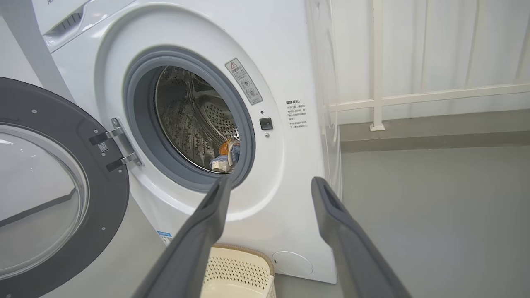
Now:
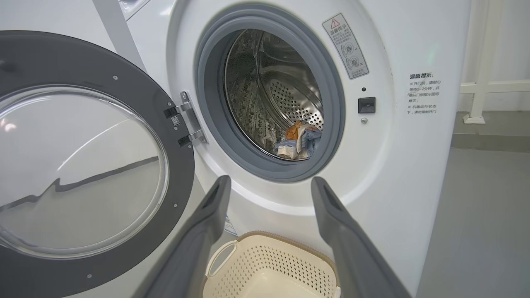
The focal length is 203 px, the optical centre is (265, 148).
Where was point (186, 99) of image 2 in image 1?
[117, 125]
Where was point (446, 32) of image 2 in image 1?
[300, 73]
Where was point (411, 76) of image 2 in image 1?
[287, 102]
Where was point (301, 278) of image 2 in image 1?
[242, 279]
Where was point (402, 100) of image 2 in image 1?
[285, 119]
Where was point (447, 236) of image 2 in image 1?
[360, 222]
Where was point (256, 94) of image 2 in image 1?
[192, 116]
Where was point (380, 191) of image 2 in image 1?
[287, 189]
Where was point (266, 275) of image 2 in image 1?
[214, 285]
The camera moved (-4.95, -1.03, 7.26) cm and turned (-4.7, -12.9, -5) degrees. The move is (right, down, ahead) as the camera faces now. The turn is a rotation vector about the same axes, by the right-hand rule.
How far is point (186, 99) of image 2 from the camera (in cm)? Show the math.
In image 1: (117, 125)
Lens distortion: small
With the camera's turn undone = (117, 125) rotated by (4.7, 12.9, 5) degrees = (179, 102)
Parallax in x = 179 - 186 = -7 px, too small to triangulate
Depth ≈ 45.9 cm
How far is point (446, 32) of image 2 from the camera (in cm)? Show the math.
In image 1: (300, 73)
Lens distortion: too large to triangulate
Depth ≈ 18.3 cm
